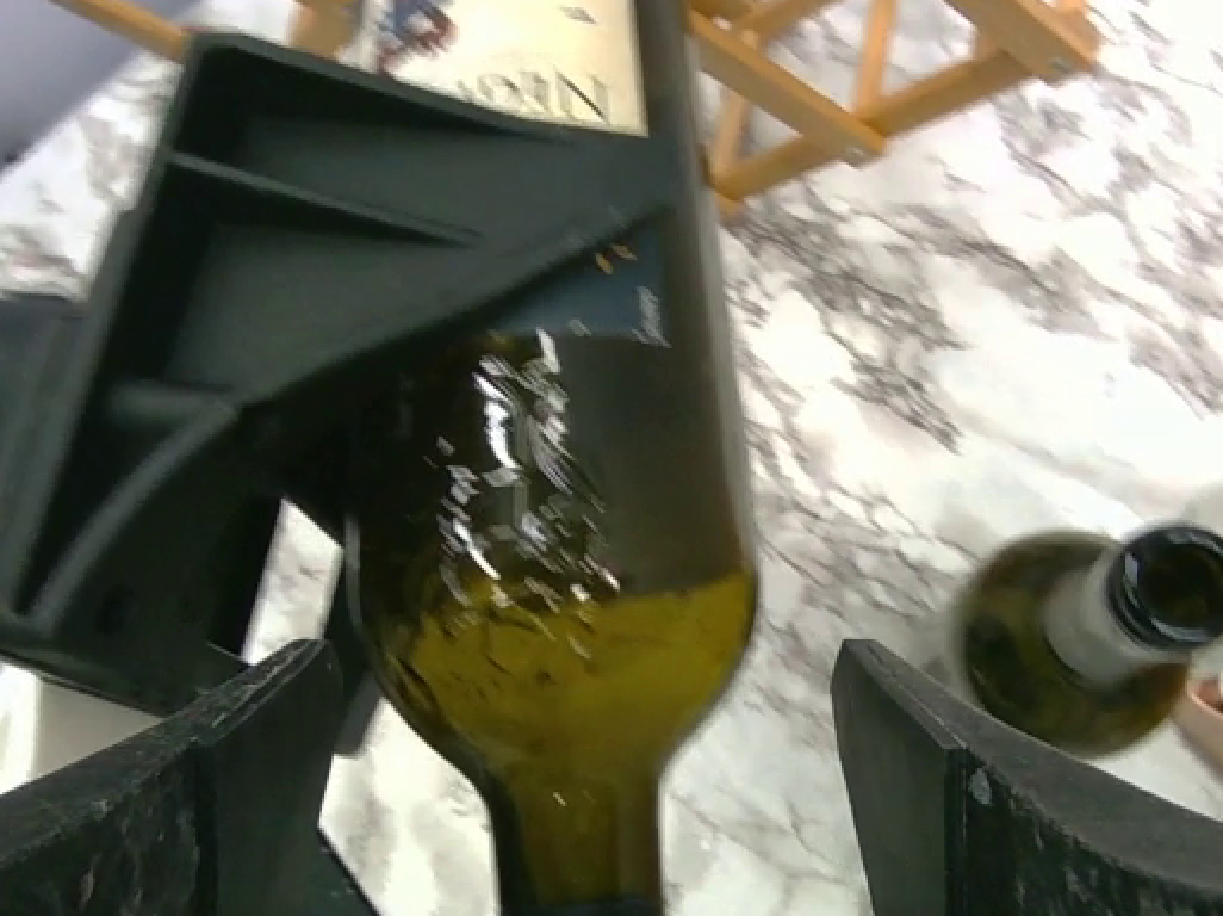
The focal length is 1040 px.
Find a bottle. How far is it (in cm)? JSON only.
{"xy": [1085, 616], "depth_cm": 25.5}
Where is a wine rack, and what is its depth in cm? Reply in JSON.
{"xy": [1016, 58], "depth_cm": 39.8}
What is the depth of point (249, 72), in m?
0.16
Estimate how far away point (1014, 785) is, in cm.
8.9
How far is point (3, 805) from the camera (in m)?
0.09
